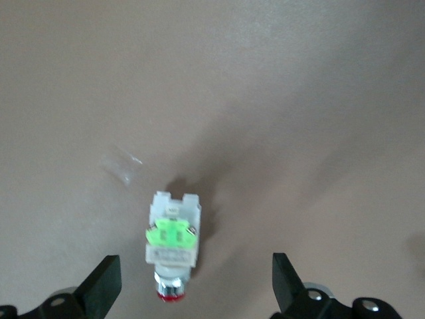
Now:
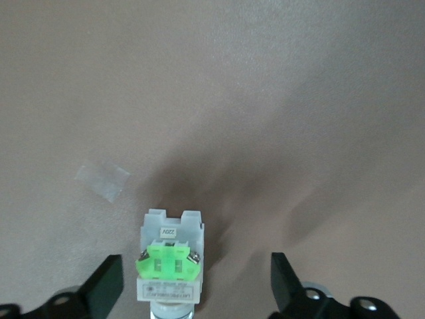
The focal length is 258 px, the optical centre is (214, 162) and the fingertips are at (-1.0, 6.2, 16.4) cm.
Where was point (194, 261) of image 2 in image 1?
[191, 233]
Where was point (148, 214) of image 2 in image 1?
[156, 196]
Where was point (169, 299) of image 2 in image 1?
[171, 262]
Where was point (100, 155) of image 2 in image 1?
[119, 147]
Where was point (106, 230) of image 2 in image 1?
[121, 208]
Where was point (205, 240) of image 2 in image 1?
[201, 219]
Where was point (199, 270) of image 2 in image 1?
[196, 240]
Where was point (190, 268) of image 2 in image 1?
[189, 238]
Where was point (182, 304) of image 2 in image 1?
[181, 266]
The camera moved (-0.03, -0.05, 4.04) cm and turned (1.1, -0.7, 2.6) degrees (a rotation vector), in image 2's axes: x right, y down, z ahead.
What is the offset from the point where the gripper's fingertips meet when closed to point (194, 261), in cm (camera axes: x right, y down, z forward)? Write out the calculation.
Match in image 1: (191, 233)
Lens distortion: small
Without the rotation = (191, 233) rotated by (-1.1, 0.7, -2.6) degrees = (197, 239)
Parallax in y = 239 - 261 = -22 px
Pixels from centre = 239 - 162 = 77 px
Depth = (focal length × move down - pixels from centre × move ahead) / parallax = (258 × (-0.05) - 77 × 4.04) / (-22) = (-12.9 - 311.08) / (-22) = -323.98 / (-22) = 14.7 cm
Right of the camera = (x - centre x) × depth / focal length = (194 - 214) × 14.7 / 258 = -1.1 cm
Down from the camera = (y - centre y) × depth / focal length = (261 - 162) × 14.7 / 258 = 5.6 cm
From the fingertips = (right, down, depth) - fingertips = (-1.1, 5.6, 14.7) - (-1.0, 6.2, 16.4) = (-0.1, -0.6, -1.7) cm
Is that point where the fingertips would close? yes
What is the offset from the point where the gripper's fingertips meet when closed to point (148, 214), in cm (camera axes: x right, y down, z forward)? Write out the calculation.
Match in image 1: (156, 196)
Lens distortion: small
Without the rotation = (156, 196) rotated by (-1.1, 0.7, -2.6) degrees = (161, 203)
Parallax in x = 161 - 148 = 13 px
Pixels from centre = 161 - 214 = -53 px
Depth = (focal length × move right - pixels from centre × move ahead) / parallax = (258 × (-0.03) - (-53) × 4.04) / 13 = (-7.74 - (-214.12)) / 13 = 206.38 / 13 = 15.9 cm
Right of the camera = (x - centre x) × depth / focal length = (148 - 214) × 15.9 / 258 = -4.1 cm
Down from the camera = (y - centre y) × depth / focal length = (214 - 162) × 15.9 / 258 = 3.2 cm
From the fingertips = (right, down, depth) - fingertips = (-4.1, 3.2, 15.9) - (-1.0, 6.2, 16.4) = (-3.1, -3.0, -0.5) cm
Is that point where the fingertips would close? no
